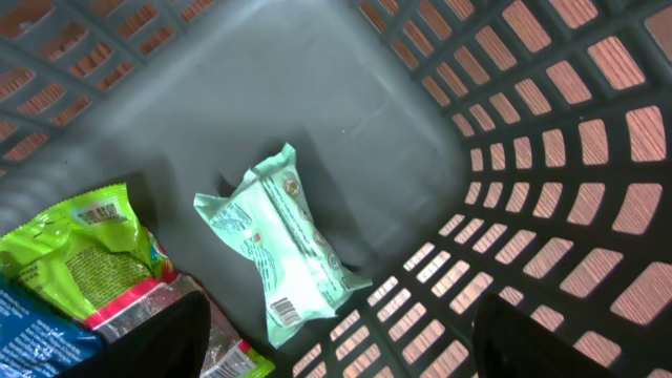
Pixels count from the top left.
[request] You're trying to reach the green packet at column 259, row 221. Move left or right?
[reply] left
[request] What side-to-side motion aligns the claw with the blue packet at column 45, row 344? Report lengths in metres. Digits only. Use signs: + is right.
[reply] -0.182
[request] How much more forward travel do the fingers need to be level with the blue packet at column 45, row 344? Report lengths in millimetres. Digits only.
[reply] 76
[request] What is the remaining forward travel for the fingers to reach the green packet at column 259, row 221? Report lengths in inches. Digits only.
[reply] 4.8
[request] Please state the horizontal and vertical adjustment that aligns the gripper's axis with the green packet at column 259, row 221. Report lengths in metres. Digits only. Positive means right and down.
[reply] -0.050, 0.045
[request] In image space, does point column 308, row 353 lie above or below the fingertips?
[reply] below
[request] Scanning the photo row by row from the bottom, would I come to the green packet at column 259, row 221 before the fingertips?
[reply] no
